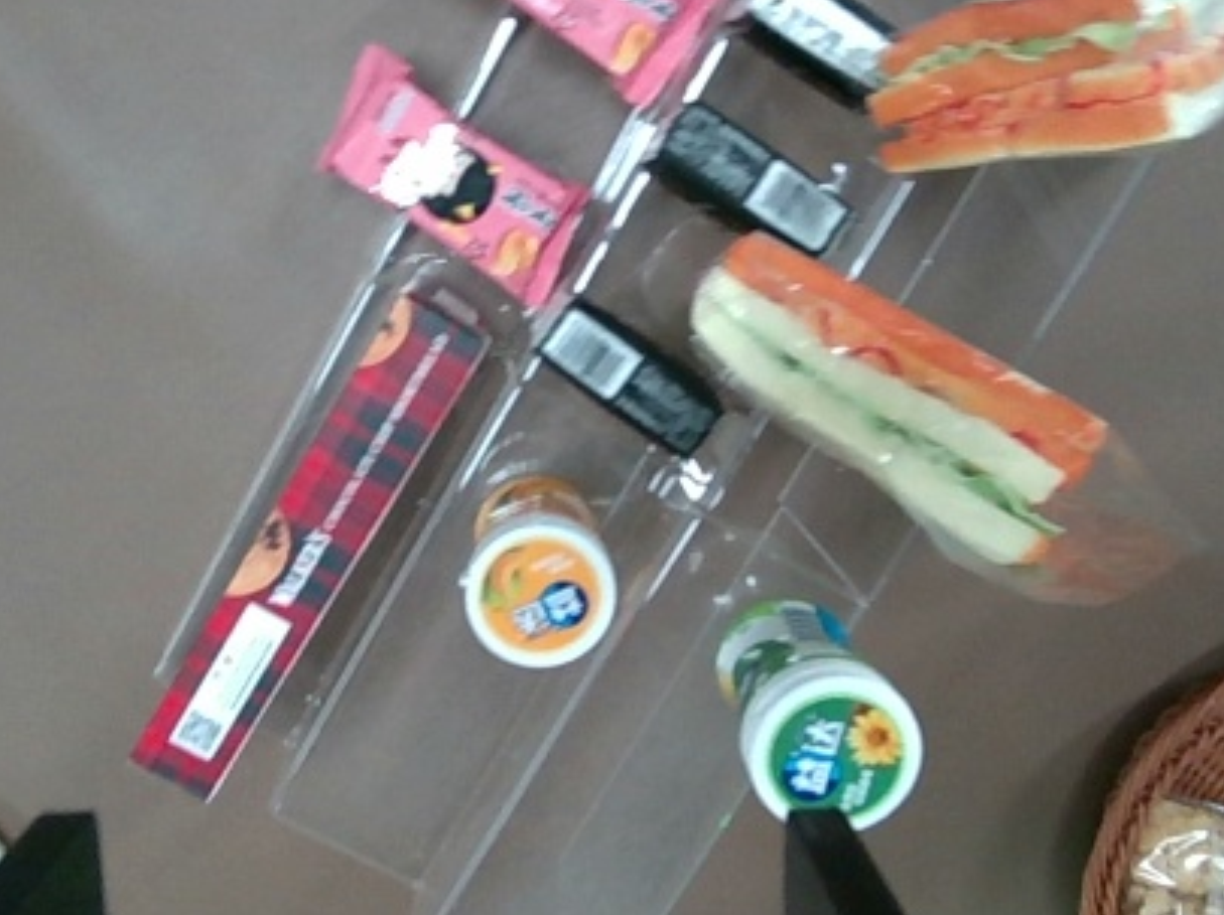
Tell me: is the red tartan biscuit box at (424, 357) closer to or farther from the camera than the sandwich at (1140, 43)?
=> farther
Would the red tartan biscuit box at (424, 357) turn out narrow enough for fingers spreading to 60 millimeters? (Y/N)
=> Y
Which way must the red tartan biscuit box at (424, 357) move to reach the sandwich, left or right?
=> right
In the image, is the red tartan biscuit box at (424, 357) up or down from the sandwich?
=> down
